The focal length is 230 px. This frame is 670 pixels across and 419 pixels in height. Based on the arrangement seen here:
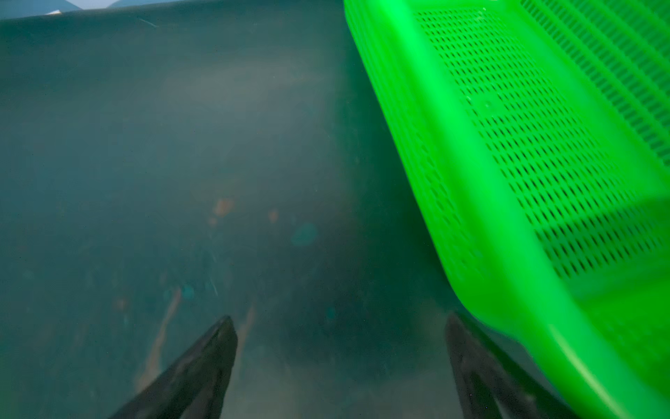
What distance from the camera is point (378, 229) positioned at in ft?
0.576

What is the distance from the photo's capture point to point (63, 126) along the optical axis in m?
0.216

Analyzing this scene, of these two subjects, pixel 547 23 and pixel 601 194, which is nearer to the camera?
pixel 601 194

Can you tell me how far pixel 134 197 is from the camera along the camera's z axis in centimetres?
18.7

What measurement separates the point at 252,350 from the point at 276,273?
45mm

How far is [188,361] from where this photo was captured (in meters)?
0.074

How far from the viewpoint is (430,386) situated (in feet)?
0.449

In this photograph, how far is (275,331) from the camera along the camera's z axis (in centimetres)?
14.9

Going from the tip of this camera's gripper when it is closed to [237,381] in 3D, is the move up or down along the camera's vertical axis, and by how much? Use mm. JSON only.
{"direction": "down", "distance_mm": 51}

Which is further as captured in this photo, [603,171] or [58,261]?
[603,171]

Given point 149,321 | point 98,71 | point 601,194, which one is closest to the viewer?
point 149,321

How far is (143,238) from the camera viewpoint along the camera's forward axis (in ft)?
0.569

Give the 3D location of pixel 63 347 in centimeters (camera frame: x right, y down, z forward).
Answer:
(-16.9, 8.7, 14.6)

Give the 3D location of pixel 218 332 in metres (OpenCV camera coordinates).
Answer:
(-0.044, 0.047, 0.088)

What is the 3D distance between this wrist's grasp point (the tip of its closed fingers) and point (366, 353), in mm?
66

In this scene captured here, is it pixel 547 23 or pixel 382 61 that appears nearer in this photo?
pixel 382 61

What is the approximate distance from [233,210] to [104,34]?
0.915 ft

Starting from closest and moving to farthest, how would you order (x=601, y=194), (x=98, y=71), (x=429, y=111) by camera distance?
(x=429, y=111) < (x=601, y=194) < (x=98, y=71)

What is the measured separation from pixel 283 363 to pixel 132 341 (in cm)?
9.6

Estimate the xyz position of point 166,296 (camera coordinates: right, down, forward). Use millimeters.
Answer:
(-113, 62, 158)

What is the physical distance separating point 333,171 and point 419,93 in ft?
0.309

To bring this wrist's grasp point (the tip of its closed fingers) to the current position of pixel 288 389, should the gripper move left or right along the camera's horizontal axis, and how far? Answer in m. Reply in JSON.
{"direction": "left", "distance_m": 0.026}

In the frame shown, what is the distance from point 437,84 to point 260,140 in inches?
5.91

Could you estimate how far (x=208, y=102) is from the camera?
0.228 m

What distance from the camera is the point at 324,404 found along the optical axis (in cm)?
13.4

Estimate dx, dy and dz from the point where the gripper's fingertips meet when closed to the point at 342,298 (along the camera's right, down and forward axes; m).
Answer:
(0.006, 0.012, 0.062)

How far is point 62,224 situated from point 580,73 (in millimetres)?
473
